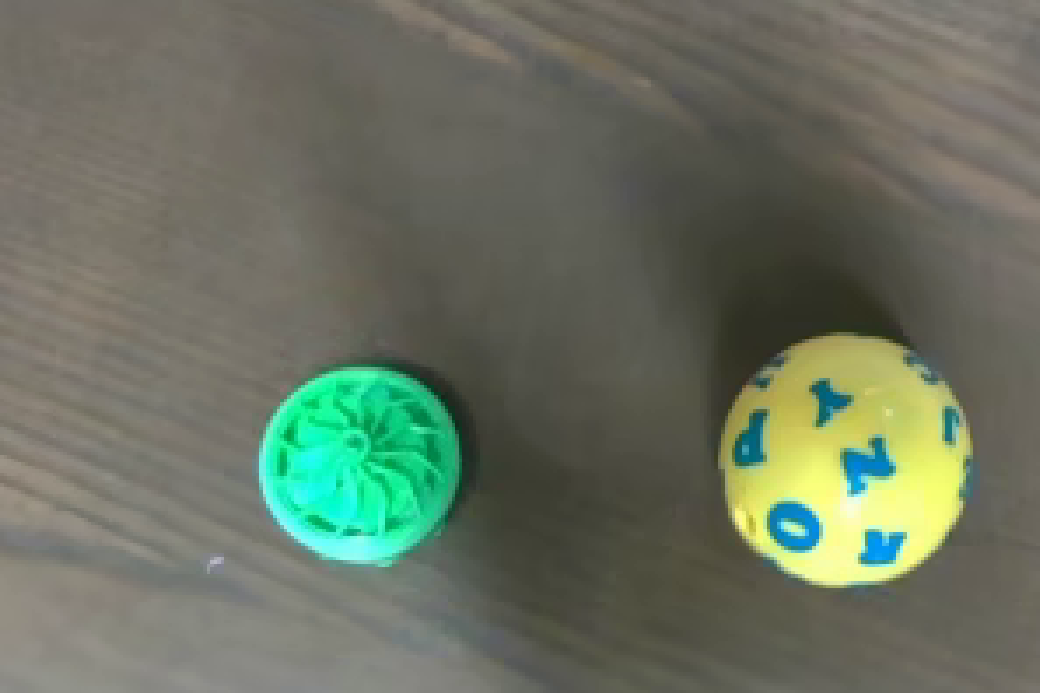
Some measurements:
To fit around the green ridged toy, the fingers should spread 0.05 metres.
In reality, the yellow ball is 0.06 metres wide.
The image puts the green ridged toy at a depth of 0.30 metres.
